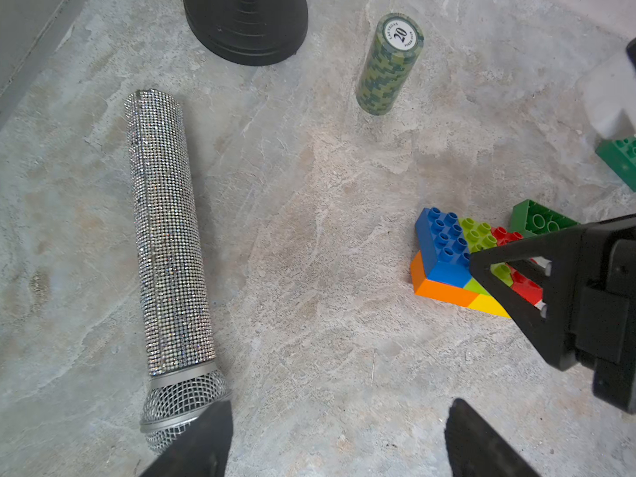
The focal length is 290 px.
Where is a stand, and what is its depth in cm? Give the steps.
Position in the image: (244, 18)
Edge pixels: (186, 17), (308, 17)
Size in pixels = 308 - 186 = 122 px
Physical size ≈ 10.9 cm
Depth = focal length * physical size / size in pixels = 290 * 10.9 / 122 = 25.9 cm
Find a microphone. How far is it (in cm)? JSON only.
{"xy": [167, 241], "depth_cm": 18.8}
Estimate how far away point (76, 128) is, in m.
0.229
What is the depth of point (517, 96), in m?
0.327
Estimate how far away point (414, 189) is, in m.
0.275
